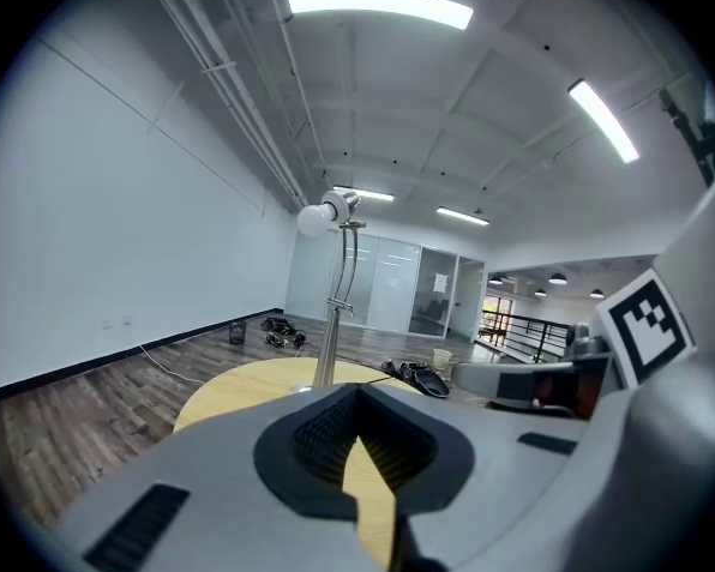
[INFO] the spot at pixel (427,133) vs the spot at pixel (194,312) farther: spot at pixel (427,133)
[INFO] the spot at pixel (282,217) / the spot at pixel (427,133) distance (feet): 11.8
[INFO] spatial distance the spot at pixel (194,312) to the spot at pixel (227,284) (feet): 2.4
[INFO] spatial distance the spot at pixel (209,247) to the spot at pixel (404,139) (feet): 12.5
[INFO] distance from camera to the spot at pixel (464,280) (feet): 16.7
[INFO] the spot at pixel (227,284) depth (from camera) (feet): 8.4
